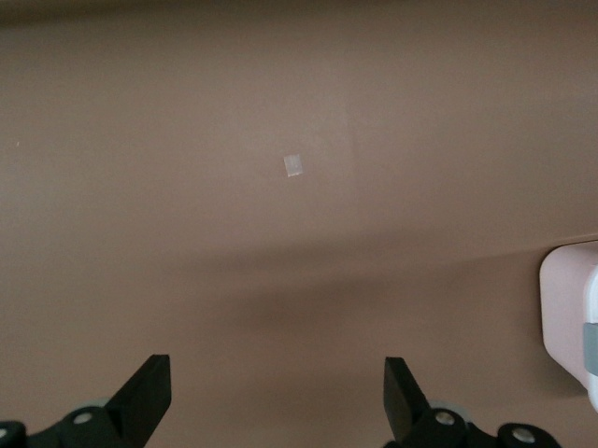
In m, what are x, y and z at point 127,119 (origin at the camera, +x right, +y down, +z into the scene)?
(-0.260, -0.161, 0.537)

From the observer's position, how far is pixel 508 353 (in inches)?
23.09

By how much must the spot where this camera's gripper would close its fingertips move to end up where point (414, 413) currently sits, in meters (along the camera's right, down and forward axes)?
(0.046, -0.004, -0.051)

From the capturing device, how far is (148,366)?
0.135m

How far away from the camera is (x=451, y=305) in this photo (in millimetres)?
576

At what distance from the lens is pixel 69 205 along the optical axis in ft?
1.818

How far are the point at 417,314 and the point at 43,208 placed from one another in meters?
0.608

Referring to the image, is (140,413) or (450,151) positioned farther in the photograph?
(450,151)

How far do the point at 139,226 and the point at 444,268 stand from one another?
1.573 feet

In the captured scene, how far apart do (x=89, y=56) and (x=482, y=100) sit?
582 millimetres

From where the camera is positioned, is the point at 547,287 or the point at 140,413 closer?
the point at 140,413

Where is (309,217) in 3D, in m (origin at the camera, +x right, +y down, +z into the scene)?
(0.012, -0.016, 0.557)

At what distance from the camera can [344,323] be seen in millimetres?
579

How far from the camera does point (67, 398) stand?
59.8 centimetres

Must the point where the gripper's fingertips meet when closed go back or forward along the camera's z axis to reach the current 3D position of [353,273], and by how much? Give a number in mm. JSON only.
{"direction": "forward", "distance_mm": 404}

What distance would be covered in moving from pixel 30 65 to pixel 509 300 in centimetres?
81.2

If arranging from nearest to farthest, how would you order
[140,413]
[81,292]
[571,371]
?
[140,413]
[571,371]
[81,292]

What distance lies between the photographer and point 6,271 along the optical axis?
0.569 meters

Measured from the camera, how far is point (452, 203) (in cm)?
55.4

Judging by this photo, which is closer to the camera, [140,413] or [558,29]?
[140,413]

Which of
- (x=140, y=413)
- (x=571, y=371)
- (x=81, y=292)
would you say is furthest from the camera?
(x=81, y=292)

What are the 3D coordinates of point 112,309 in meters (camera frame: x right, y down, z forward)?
(-0.304, 0.131, 0.577)

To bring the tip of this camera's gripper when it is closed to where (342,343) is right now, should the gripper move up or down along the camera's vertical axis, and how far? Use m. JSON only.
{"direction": "down", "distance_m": 0.124}

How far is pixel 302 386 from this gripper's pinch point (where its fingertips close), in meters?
0.474

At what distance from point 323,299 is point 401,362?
1.430 feet

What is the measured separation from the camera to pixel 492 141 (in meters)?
0.541

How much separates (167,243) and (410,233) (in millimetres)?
377
